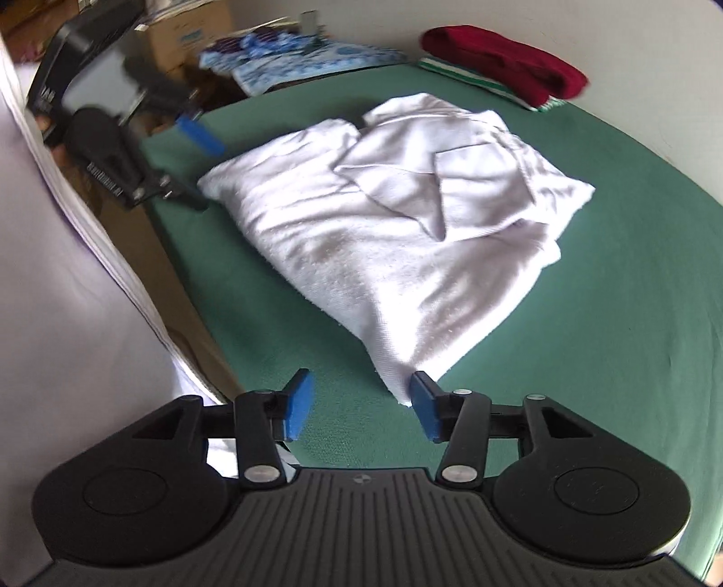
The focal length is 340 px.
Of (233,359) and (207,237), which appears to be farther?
(207,237)

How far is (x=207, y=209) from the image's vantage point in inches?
11.14

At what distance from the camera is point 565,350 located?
0.665 ft

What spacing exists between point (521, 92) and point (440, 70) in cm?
18.1

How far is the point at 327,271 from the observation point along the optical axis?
0.208m

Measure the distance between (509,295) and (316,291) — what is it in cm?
12.2

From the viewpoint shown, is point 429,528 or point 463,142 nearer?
point 429,528

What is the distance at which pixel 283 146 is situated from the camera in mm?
277

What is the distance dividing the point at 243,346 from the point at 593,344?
0.248m

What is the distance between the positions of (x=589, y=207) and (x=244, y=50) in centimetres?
92.6

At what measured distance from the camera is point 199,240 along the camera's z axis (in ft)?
0.868

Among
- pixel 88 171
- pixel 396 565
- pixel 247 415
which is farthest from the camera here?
pixel 88 171

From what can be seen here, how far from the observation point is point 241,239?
0.261m

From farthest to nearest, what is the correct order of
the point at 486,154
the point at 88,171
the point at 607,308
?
the point at 486,154 → the point at 607,308 → the point at 88,171

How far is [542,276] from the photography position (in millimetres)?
242

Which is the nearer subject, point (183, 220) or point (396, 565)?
point (396, 565)

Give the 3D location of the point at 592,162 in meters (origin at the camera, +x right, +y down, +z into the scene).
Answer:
(0.319, -0.189, 0.366)

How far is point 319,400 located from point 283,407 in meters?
0.098

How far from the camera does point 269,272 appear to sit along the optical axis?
0.241 meters

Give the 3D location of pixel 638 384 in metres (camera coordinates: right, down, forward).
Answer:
(0.202, 0.064, 0.181)

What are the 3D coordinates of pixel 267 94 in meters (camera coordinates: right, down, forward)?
(-0.174, -0.360, 0.502)

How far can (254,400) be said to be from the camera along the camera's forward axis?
0.087 metres

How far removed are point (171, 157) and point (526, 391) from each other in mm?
471
